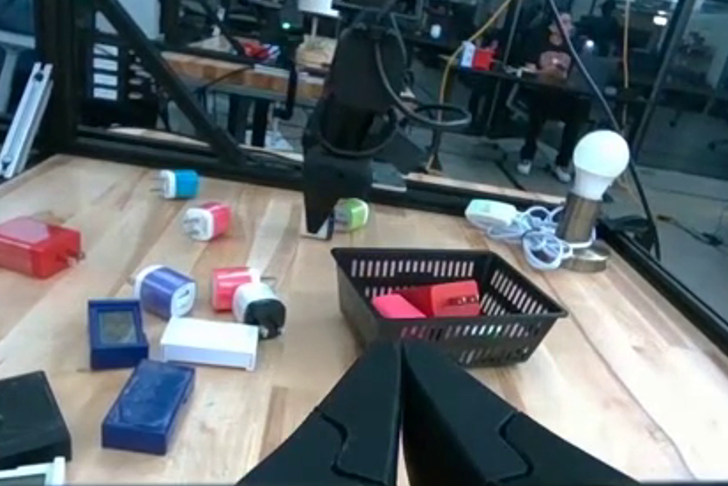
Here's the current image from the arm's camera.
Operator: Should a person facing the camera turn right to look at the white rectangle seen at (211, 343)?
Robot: yes
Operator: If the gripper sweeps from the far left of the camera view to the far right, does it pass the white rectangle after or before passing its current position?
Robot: before
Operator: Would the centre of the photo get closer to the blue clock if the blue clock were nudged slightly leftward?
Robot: no
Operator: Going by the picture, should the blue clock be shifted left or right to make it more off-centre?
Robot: left
